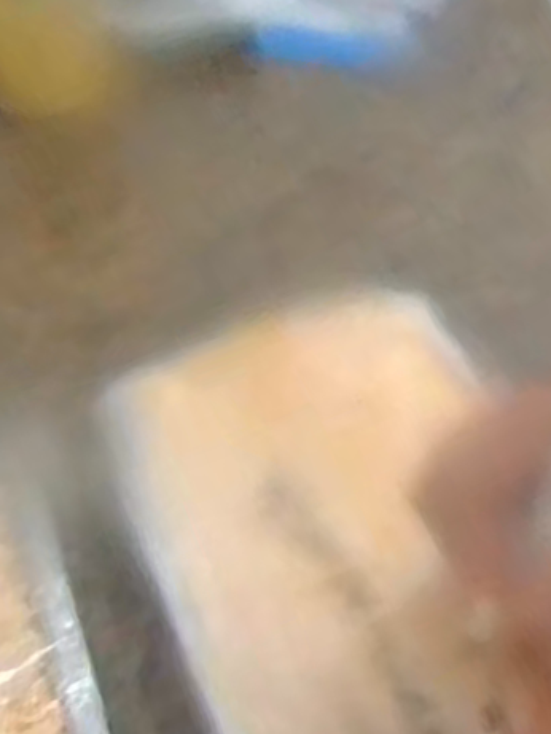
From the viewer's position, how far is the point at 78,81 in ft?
2.618

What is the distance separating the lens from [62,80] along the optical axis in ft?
2.586

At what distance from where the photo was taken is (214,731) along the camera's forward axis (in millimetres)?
435

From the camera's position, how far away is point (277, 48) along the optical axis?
892 mm

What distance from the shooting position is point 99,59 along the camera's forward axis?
0.799m

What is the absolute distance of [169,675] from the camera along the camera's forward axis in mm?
451

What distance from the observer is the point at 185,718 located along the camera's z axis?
438mm

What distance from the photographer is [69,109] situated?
0.799 m

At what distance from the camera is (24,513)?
0.473 m
